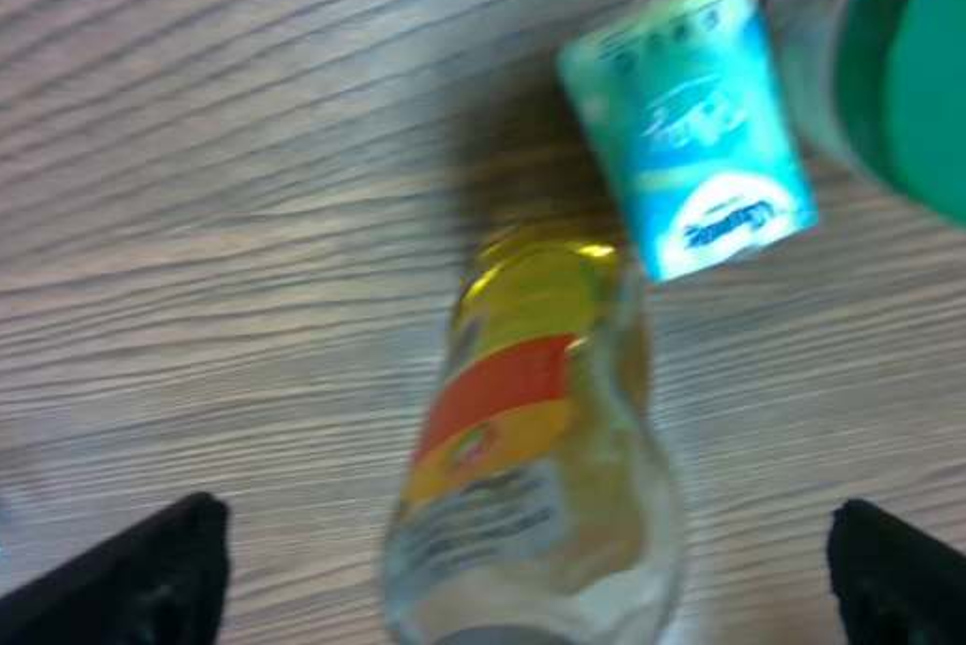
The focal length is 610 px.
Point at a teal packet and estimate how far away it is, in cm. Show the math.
Pixel: (667, 75)
Endpoints: (603, 167), (778, 91)
Apparent span = √((778 − 603)² + (167 − 91)²) = 191 px
Real span ≈ 5.0 cm
Depth = focal length × real span / apparent span = 610 × 5.0 / 191 = 16.0 cm
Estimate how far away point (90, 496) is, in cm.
26.7
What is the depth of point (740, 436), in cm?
24.2
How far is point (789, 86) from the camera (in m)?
0.157
